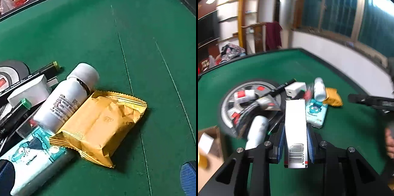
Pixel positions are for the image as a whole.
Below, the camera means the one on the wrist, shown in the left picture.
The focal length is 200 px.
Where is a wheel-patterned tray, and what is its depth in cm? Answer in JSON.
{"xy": [3, 80], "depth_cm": 33.4}
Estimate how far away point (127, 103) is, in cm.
20.0
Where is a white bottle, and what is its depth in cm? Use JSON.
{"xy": [68, 97], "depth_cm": 19.7}
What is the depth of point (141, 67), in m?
0.25
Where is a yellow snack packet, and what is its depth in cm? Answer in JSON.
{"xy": [100, 126], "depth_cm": 17.9}
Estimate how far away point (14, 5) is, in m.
1.70
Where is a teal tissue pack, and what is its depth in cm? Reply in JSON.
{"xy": [36, 165], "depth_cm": 18.6}
